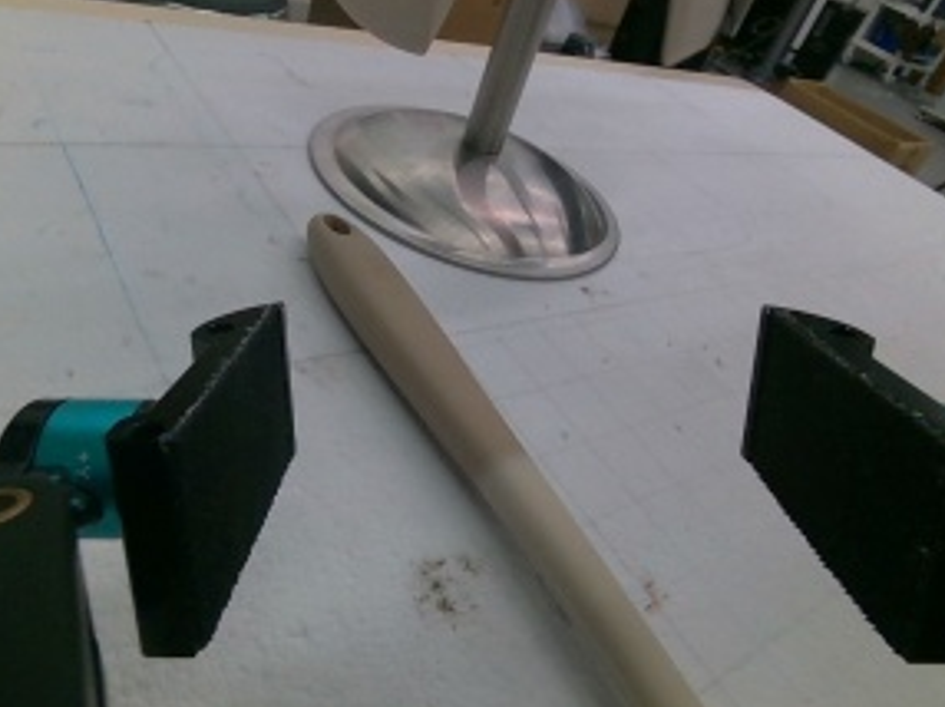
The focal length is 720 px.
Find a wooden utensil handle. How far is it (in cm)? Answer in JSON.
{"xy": [381, 308], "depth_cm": 21.6}
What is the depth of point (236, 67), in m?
0.358
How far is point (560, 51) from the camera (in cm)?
238.8
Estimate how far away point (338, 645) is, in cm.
14.8
